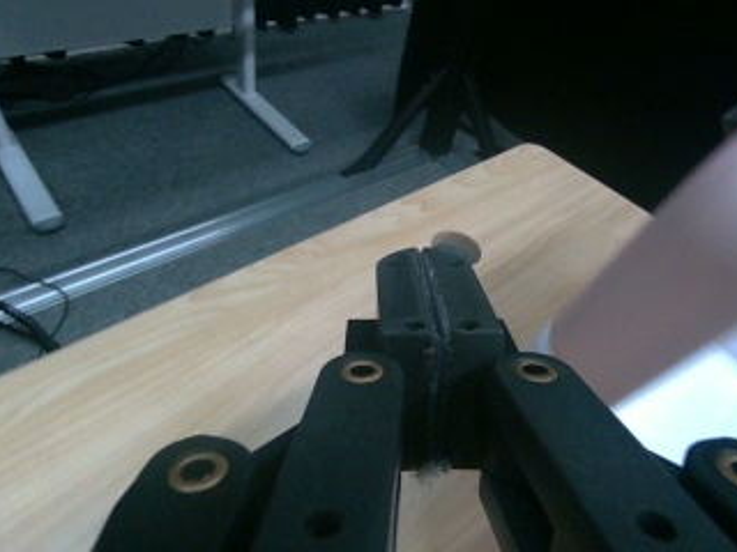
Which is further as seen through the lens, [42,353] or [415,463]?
[42,353]

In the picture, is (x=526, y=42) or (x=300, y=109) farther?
(x=300, y=109)

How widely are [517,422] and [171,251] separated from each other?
4.181 ft

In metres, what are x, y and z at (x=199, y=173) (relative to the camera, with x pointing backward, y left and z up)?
(-1.468, 0.495, 0.300)

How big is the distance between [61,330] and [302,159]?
0.857 meters

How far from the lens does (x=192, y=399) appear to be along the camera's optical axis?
1.105ft

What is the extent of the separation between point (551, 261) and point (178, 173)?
1.239 meters

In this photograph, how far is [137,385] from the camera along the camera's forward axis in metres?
0.338

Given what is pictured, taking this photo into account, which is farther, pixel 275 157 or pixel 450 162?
pixel 450 162

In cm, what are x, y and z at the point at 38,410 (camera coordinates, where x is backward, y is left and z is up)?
(-31.5, 20.9, -8.5)

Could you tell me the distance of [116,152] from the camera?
4.868ft

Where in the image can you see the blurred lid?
(735, 217)

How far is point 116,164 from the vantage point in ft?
4.737

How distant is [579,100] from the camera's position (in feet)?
4.445

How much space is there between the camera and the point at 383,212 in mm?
506

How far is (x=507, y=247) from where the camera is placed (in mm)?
498

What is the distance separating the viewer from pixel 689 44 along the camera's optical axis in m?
1.090

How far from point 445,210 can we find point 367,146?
125.8cm
